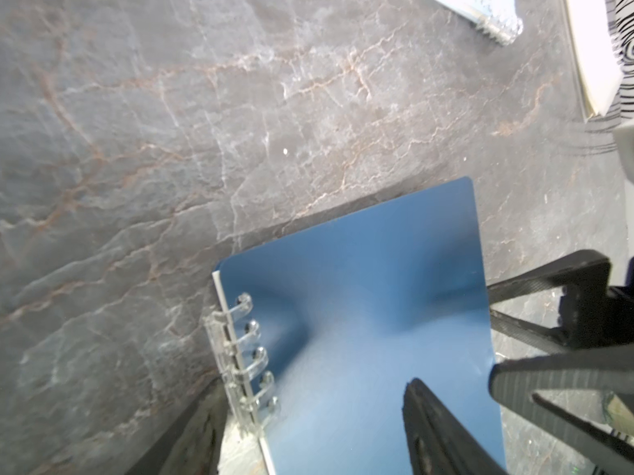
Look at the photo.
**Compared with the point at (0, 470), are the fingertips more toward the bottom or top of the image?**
Top.

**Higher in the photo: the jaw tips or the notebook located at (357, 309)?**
The notebook located at (357, 309).

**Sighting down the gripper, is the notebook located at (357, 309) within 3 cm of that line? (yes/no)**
Yes.

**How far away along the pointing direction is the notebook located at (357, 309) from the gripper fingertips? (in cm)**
3.6 cm.

